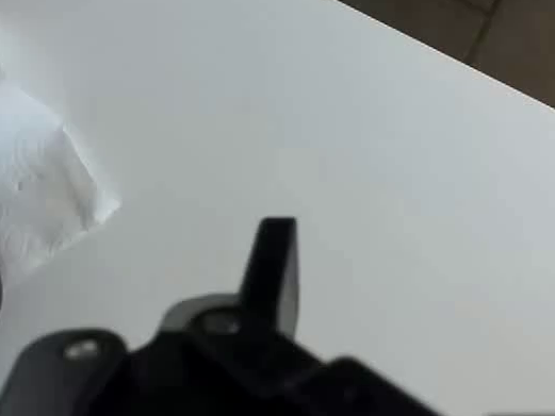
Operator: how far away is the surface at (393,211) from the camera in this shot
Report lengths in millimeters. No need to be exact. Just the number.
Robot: 608
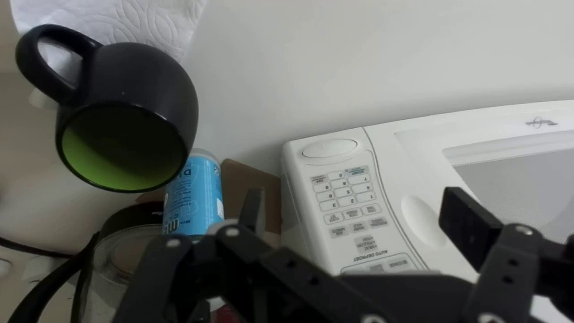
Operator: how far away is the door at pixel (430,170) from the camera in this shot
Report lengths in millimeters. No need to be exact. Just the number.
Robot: 347
